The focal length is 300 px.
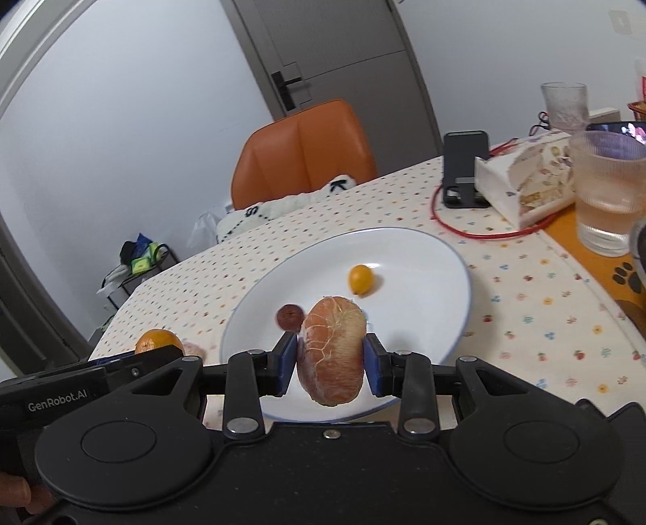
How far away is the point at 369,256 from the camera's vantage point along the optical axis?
0.298 metres

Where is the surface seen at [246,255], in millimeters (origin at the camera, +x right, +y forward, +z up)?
(-140, 479, 19)

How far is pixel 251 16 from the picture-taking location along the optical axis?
1191mm

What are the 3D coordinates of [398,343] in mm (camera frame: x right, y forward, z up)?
(50, 218, -57)

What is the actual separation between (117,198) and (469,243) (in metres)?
2.156

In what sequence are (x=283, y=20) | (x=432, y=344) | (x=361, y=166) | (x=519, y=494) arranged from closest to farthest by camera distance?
(x=519, y=494) < (x=432, y=344) < (x=361, y=166) < (x=283, y=20)

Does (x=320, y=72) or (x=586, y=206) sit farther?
(x=320, y=72)

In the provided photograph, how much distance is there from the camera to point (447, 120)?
56.62 inches

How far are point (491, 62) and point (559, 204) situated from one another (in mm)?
942

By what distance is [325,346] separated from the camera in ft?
0.405

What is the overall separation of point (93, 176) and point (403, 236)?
2.213 metres

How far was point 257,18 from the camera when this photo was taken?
120.4cm

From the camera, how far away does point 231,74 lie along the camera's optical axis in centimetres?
137.5

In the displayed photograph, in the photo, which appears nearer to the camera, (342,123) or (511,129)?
(342,123)

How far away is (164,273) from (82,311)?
2.515 meters

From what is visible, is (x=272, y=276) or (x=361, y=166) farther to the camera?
(x=361, y=166)

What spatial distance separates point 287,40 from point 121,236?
1.702 metres

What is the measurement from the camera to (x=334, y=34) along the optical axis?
4.266 feet

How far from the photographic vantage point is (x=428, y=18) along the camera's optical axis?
100.1 cm

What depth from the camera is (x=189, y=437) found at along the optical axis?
4.8cm

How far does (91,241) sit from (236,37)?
1783 millimetres

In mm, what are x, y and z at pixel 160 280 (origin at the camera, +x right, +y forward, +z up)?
(-359, 558, -29)

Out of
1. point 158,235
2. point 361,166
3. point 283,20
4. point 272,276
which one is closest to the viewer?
point 272,276
